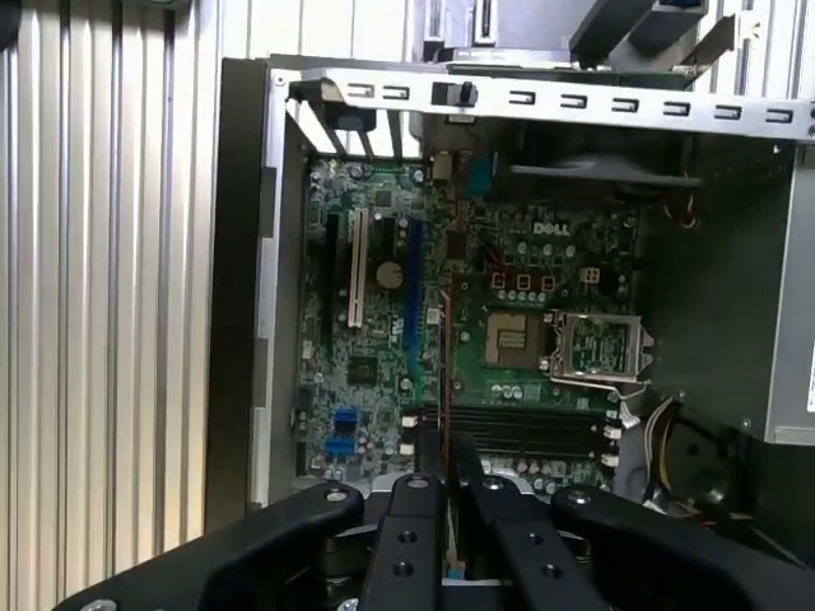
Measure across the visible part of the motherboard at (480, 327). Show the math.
Physical span ≈ 24.9 cm
Opposite edges: (302, 316), (648, 339)
Span in pixels = √((648 - 302)² + (339 - 316)²) = 347 px
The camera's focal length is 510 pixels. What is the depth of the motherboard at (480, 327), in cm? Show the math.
Distance from the camera = focal length · physical span / span in pixels = 510 · 24.9 / 347 = 36.6 cm
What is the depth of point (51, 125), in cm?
38.5
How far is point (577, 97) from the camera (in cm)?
21.2
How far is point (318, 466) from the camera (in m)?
0.383
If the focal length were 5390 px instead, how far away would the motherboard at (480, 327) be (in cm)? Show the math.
Distance from the camera = focal length · physical span / span in pixels = 5390 · 24.9 / 347 = 386.8 cm
